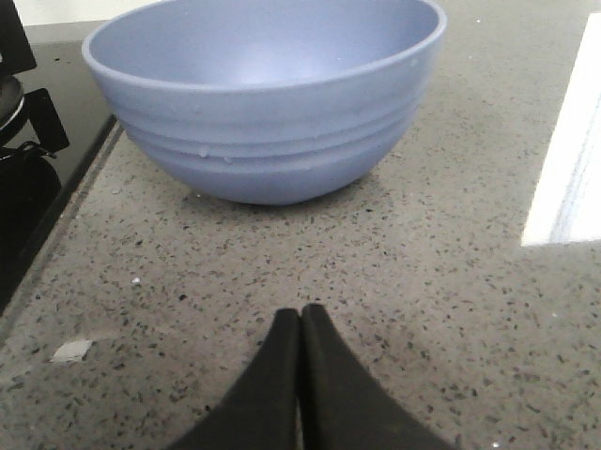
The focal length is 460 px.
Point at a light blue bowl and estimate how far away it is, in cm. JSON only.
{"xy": [268, 102], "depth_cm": 14.1}
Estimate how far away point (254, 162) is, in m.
0.159
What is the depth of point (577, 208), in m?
0.203
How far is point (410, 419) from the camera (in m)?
0.068
